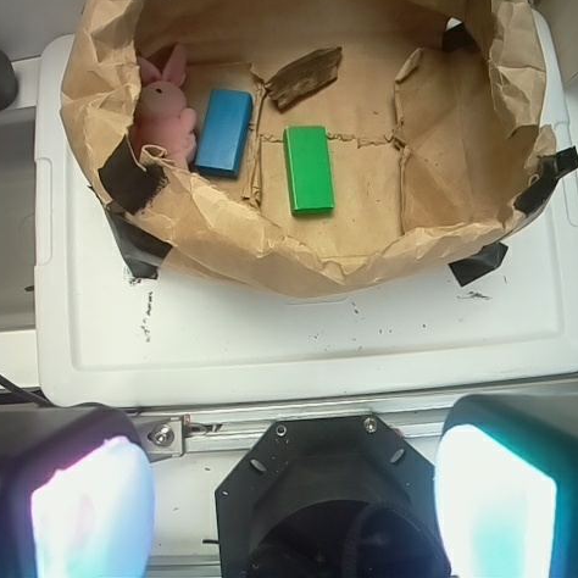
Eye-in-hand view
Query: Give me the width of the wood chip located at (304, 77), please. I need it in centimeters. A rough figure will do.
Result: 3
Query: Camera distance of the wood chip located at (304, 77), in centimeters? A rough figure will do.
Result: 29
